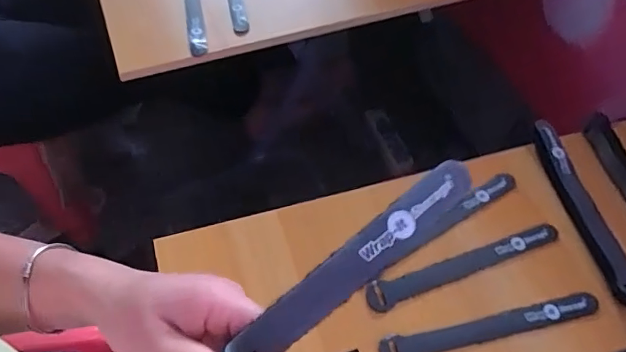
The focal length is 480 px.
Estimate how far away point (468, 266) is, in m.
0.434
